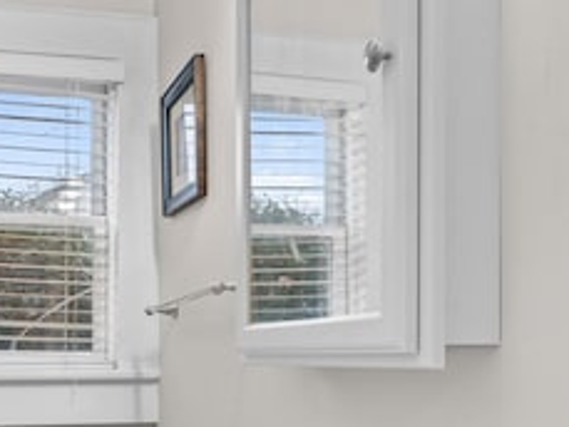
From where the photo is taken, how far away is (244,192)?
1.40 metres

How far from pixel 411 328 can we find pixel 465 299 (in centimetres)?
6

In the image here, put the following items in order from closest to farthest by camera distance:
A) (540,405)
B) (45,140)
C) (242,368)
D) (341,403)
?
(540,405) < (341,403) < (242,368) < (45,140)

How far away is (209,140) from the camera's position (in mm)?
1759

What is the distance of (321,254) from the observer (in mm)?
1151

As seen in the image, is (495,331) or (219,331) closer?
(495,331)

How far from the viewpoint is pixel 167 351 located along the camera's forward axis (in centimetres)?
203

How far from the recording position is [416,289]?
35.6 inches

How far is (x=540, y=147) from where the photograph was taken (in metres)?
0.85

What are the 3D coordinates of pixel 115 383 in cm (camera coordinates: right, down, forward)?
(-44, 45, 209)

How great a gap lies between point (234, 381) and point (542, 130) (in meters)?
0.91

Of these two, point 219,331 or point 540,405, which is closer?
point 540,405

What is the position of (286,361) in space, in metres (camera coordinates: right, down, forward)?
(0.00, 0.21, 1.18)

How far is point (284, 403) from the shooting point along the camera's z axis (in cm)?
136

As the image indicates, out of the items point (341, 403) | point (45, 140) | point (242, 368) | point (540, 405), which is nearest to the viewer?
point (540, 405)

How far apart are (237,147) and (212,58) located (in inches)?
16.5

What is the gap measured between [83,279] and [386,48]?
1.38 meters

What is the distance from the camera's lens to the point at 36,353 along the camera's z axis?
2.06m

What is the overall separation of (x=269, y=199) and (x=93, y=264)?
0.99 meters

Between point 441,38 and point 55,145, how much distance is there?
4.84 feet

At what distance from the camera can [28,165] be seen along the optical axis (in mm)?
2125

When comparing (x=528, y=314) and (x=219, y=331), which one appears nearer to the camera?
(x=528, y=314)

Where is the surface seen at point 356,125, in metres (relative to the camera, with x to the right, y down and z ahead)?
(0.08, -0.11, 1.08)
